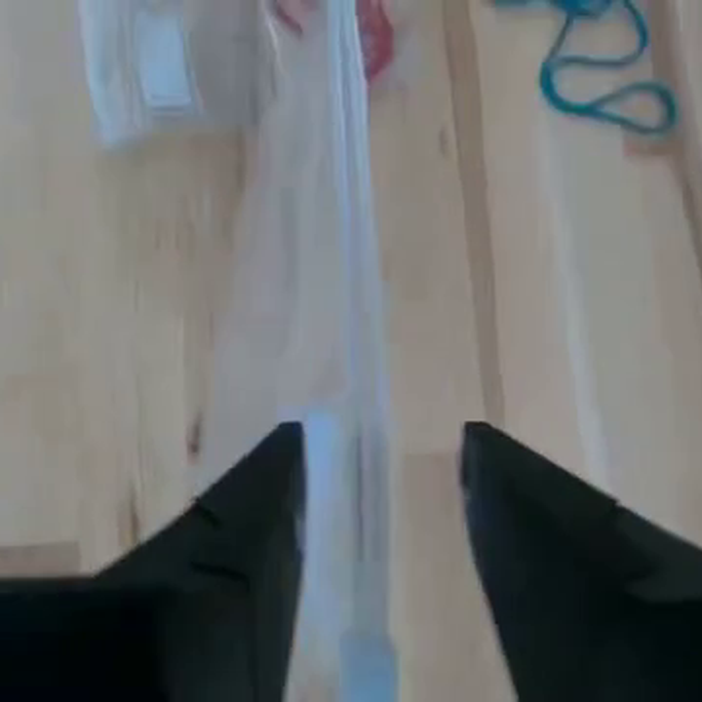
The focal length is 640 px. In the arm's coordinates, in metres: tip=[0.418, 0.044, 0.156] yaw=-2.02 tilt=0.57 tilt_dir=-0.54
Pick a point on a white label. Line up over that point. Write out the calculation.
White label: at (158, 32)
Going straight down, the gripper lands at: (339, 472)
Error right in the image ≈ -0.087 m
Error up in the image ≈ 0.203 m
Image right, in the arm's axes = (cos(yaw), sin(yaw)) = (cos(-2.02), sin(-2.02)) = (-0.434, -0.901)
Image up, in the arm's axes = (-sin(yaw), cos(yaw)) = (0.901, -0.434)
Move = error right × image right + error up × image up = -0.087 × (-0.434, -0.901) + 0.203 × (0.901, -0.434) = (0.221, -0.010) m
Goal = tip + move = (0.418, 0.044) + (0.221, -0.010) = (0.639, 0.034) m
Distance to move = √(0.221² + (-0.010)²) = 0.221 m
Lined up before the move (within 0.02 m)? 0.221 ≥ 0.02, so no
